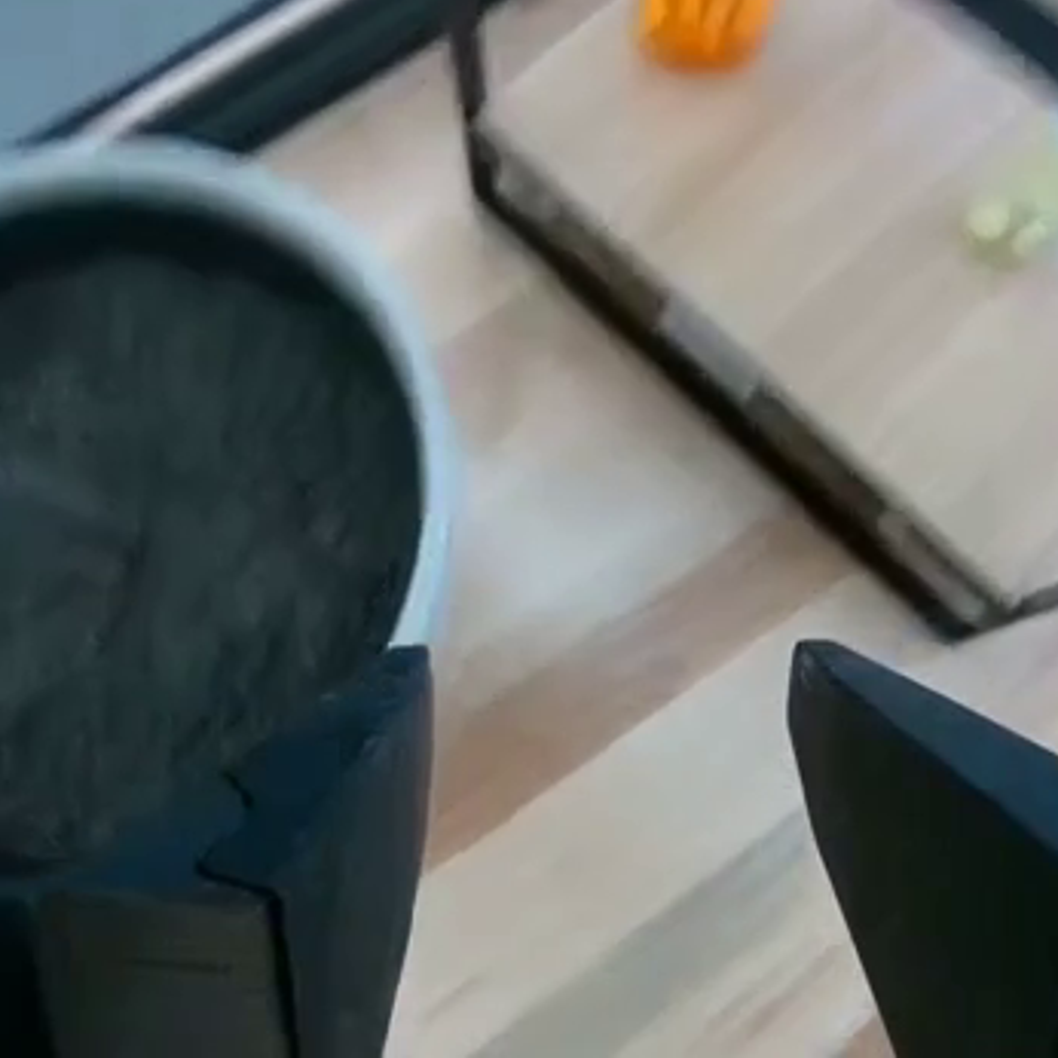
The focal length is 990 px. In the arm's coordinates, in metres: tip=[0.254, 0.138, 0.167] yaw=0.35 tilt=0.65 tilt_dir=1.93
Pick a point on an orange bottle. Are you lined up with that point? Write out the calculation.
Orange bottle: at (689, 35)
Spot straight below the gripper: (568, 772)
Error right in the picture ≈ 0.036 m
Error up in the picture ≈ 0.197 m
Picture right, in the arm's axes = (cos(yaw), sin(yaw)) = (cos(0.35), sin(0.35)) = (0.939, 0.343)
Picture up, in the arm's axes = (-sin(yaw), cos(yaw)) = (-0.343, 0.939)
Move = error right · picture right + error up · picture up = 0.036 · (0.939, 0.343) + 0.197 · (-0.343, 0.939) = (-0.034, 0.197) m
New position = tip + move = (0.254, 0.138) + (-0.034, 0.197) = (0.220, 0.335) m
Distance to move = √((-0.034)² + 0.197²) = 0.200 m
Lined up (within 0.02 m)? 0.200 ≥ 0.02, so no
